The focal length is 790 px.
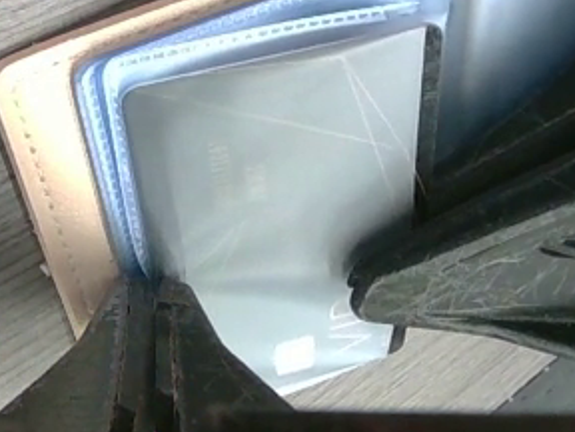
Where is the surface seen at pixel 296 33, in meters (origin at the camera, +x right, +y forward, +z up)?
(0.001, 0.135, 0.031)

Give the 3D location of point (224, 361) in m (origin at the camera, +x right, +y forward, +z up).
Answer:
(-0.008, 0.098, -0.018)

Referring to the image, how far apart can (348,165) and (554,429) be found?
11.2cm

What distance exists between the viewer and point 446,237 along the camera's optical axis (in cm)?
14.6

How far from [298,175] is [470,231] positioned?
0.103ft

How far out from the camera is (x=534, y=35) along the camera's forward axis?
0.155m

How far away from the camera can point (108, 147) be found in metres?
0.127

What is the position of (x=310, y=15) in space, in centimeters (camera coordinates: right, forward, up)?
(0.4, 13.5, 3.4)

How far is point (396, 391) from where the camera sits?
0.833 feet

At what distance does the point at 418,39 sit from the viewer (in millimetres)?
140

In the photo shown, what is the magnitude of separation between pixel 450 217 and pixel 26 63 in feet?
0.262

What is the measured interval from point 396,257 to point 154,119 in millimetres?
52

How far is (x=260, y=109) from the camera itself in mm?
135

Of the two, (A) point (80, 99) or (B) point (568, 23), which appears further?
(B) point (568, 23)

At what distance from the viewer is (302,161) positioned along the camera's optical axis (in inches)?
5.62

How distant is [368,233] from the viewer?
0.515ft

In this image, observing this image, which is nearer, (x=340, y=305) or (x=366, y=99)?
(x=366, y=99)

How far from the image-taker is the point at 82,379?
3.55 inches

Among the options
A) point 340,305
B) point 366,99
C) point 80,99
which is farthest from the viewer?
point 340,305

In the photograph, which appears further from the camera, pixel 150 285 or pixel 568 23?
pixel 568 23

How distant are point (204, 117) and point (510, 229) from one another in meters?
0.056

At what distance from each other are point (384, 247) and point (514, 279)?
0.96 inches

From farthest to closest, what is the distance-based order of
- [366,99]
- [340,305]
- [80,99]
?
[340,305]
[366,99]
[80,99]
